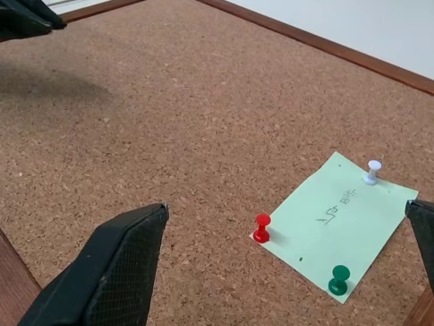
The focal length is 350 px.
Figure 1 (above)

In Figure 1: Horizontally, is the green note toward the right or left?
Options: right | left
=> right
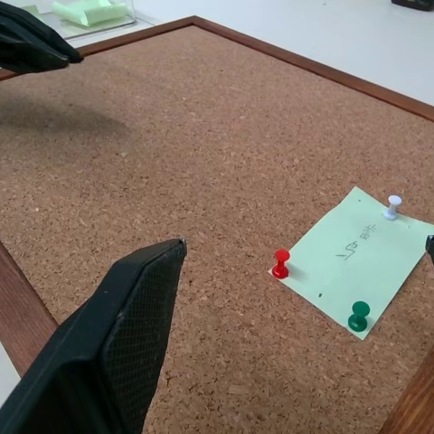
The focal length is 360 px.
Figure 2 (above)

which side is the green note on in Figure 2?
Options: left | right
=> right
